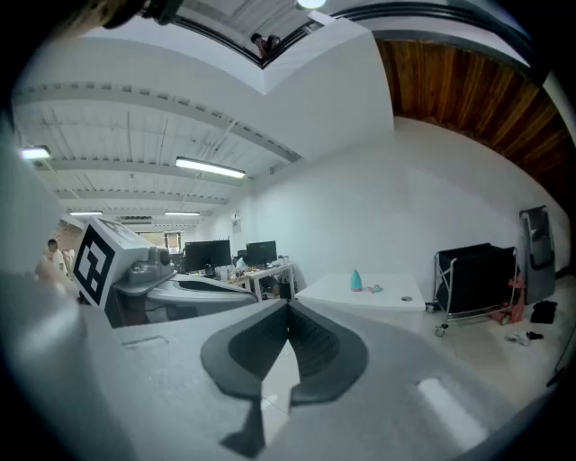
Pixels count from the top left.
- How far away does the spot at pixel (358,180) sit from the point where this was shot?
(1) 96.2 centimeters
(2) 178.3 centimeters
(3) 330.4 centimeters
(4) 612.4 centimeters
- (2) 178.3 centimeters
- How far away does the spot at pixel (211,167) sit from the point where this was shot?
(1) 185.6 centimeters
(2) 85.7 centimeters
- (1) 185.6 centimeters
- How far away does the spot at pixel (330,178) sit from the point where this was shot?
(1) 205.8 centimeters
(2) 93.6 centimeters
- (1) 205.8 centimeters
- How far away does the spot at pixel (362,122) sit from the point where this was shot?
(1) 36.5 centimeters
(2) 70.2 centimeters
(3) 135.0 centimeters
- (3) 135.0 centimeters
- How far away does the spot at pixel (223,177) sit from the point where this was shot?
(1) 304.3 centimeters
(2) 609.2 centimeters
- (1) 304.3 centimeters
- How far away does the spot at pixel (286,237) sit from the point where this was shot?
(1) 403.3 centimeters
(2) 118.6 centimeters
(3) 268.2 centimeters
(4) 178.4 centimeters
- (3) 268.2 centimeters
